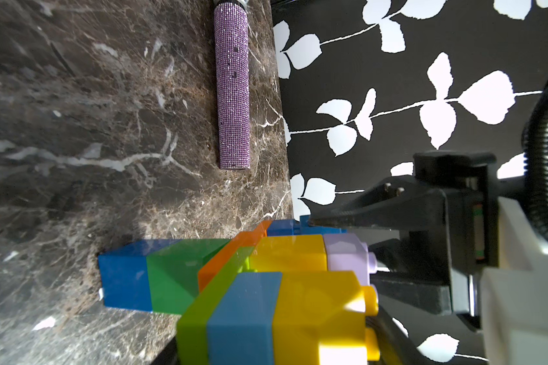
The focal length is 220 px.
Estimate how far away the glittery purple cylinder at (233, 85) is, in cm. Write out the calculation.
Actual size ≈ 3.7 cm
Opposite edges: (217, 86), (248, 85)
Size in the image = √((248 - 217)² + (86 - 85)²) = 31 px
Depth = focal length · actual size / size in the image = 220 · 3.7 / 31 = 26.3 cm
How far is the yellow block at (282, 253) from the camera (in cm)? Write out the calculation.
Actual size ≈ 3.6 cm
Opposite edges: (250, 255), (326, 252)
Size in the image = √((326 - 250)² + (255 - 252)²) = 76 px
Depth = focal length · actual size / size in the image = 220 · 3.6 / 76 = 10.4 cm
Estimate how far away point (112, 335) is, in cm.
14.2
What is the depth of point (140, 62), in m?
0.18
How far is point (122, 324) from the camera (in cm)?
14.8
